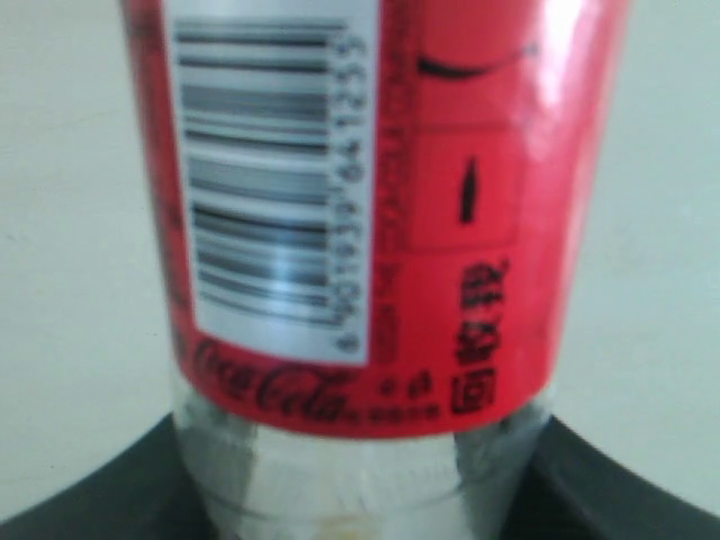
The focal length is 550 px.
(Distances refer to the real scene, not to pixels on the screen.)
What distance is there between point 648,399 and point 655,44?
0.713 feet

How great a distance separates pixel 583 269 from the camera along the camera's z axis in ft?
1.095

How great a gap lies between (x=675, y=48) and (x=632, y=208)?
0.102 meters

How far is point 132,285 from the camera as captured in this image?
28.3 cm

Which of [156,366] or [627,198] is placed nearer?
[156,366]

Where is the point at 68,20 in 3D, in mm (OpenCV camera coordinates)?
(-142, -111, 274)

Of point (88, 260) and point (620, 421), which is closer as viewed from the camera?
point (88, 260)

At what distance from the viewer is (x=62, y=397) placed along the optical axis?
0.909 ft

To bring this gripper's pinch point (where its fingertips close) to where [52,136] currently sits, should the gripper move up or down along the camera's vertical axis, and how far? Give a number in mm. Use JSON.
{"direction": "up", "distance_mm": 86}

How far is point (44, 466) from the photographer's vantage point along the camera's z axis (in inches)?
10.87

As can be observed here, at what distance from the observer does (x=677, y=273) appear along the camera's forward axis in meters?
0.347

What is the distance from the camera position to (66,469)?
278mm

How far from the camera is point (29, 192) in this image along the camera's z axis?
27.2 cm

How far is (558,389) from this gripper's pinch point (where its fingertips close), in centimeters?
24.9

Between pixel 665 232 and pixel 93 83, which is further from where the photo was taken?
pixel 665 232

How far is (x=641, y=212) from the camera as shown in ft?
1.117

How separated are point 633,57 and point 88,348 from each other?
34.7cm

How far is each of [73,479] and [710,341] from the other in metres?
0.376

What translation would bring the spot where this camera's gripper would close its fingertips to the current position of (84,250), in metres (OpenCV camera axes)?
(-0.135, -0.030, 0.157)

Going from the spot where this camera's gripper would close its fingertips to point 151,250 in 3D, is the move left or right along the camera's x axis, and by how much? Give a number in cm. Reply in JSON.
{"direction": "left", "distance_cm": 10.5}

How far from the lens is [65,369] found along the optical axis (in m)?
0.277

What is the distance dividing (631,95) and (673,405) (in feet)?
0.635

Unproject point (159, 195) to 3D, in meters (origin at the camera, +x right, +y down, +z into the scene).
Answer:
(-0.101, -0.026, 0.283)

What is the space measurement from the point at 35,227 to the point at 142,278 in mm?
55

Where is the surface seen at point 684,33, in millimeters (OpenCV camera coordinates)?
(200, -131, 343)
